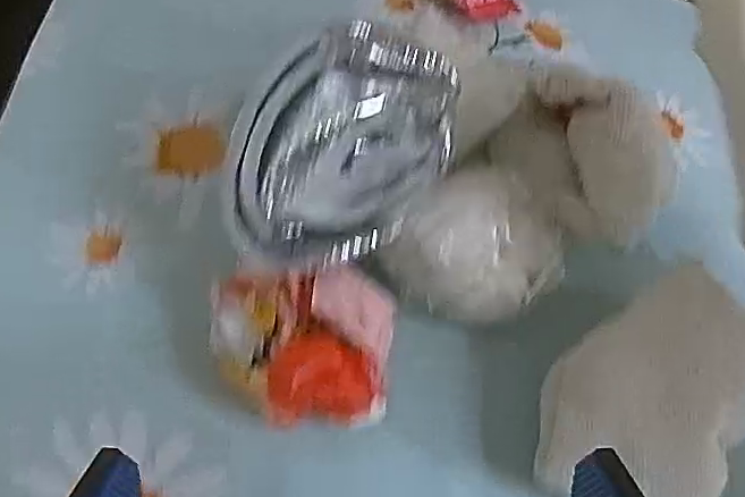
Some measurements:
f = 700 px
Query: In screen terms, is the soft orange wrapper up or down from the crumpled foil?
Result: Down.
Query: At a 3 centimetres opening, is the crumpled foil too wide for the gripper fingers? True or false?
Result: True.
